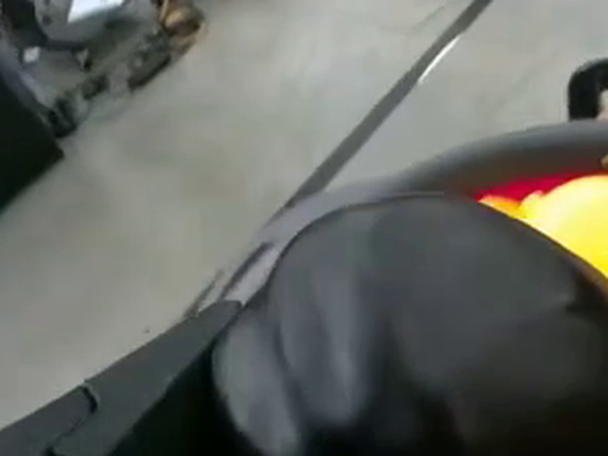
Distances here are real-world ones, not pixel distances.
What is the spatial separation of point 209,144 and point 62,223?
22.24 inches

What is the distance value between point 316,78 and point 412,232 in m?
2.290

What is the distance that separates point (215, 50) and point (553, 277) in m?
2.787

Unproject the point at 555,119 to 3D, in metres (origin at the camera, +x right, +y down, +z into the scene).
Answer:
(0.681, -0.293, 1.738)

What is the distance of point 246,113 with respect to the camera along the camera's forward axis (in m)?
2.338

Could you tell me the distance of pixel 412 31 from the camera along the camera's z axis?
2284mm

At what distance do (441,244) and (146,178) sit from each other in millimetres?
2286

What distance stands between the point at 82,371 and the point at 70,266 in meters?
0.439

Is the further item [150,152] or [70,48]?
[70,48]

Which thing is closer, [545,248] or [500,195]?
[545,248]

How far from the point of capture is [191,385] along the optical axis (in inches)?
3.23

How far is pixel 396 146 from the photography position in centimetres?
191.9

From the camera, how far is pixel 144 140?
8.114 ft

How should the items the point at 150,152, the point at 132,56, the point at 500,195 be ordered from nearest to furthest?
the point at 500,195 < the point at 150,152 < the point at 132,56

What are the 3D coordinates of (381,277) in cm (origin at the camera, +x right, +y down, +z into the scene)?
(0.9, 0.6, 7.7)

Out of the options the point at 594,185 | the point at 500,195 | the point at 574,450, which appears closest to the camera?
the point at 574,450

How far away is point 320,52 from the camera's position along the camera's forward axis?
242.8 cm

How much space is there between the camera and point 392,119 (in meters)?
2.006

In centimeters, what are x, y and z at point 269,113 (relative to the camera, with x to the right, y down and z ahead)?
(-11.5, -39.4, 228.4)

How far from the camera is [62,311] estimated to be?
6.544 ft

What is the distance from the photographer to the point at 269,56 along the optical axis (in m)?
2.538

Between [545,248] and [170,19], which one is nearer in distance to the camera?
[545,248]

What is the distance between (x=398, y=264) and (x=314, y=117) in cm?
212.3
